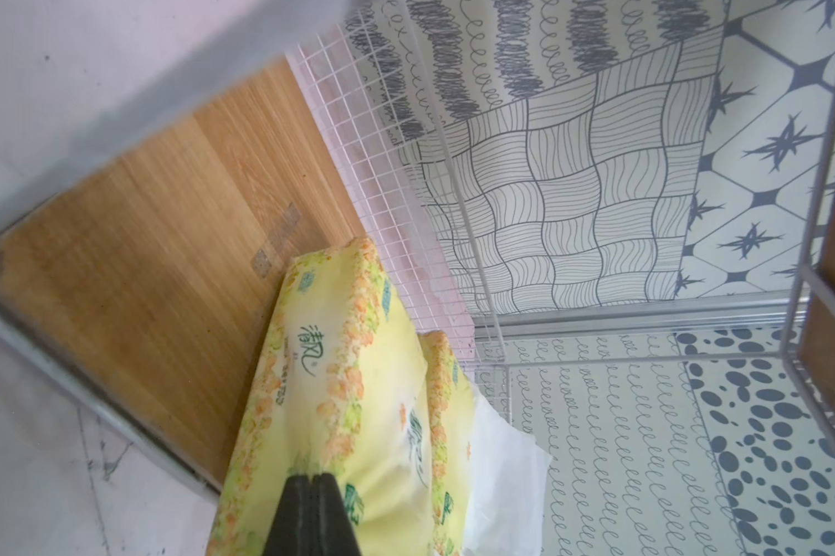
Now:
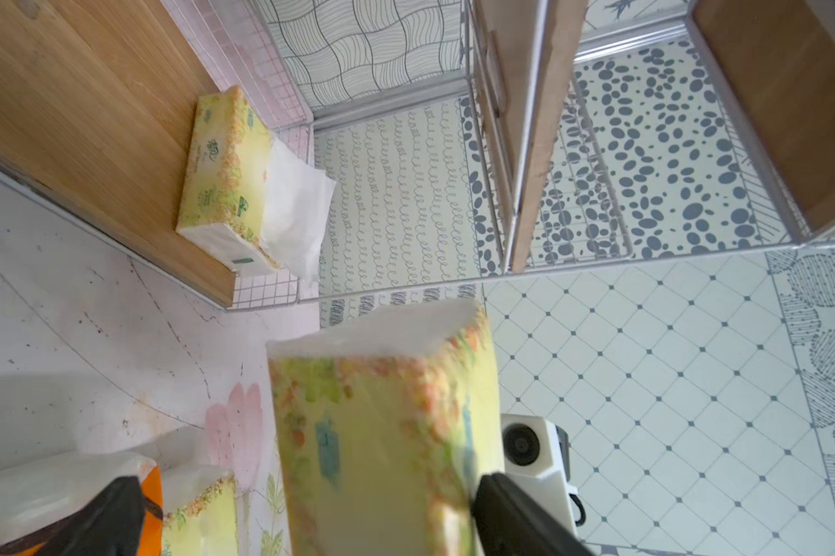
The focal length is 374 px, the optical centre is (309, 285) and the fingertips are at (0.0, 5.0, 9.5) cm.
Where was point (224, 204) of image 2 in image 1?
[428, 508]
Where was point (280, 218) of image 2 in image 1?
[479, 510]
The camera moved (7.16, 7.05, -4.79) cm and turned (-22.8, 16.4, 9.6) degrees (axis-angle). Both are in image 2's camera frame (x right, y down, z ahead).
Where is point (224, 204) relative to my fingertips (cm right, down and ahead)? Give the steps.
Same point in image 1: (428, 508)
Lens distortion: small, but non-square pixels can throw off triangulation
Depth by eye ~ 27.1 cm
Right of the camera ~ -6.2 cm
Down from the camera ~ -5.5 cm
Offset = (right, down, depth) - fingertips = (-6.2, -5.5, 27.1) - (0.0, 5.0, 9.5) = (-6.2, -10.5, 17.6) cm
Between the fingers? no
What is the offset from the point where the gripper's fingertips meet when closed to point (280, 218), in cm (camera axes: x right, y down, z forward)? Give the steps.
Same point in image 1: (479, 510)
Lens distortion: small, but non-square pixels can throw off triangulation
Depth by eye ~ 33.8 cm
Right of the camera ~ -2.7 cm
Down from the camera ~ -5.7 cm
Offset = (right, down, depth) - fingertips = (-2.7, -5.7, 33.8) - (0.0, 5.0, 9.5) = (-2.7, -10.7, 24.3) cm
Between the fingers? no
